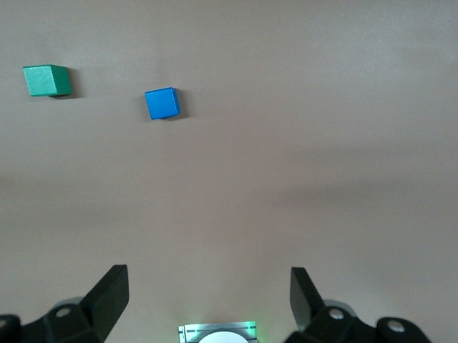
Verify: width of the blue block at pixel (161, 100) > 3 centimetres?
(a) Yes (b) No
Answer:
a
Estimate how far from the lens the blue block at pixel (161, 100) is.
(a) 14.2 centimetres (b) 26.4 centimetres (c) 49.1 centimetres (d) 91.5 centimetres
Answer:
c
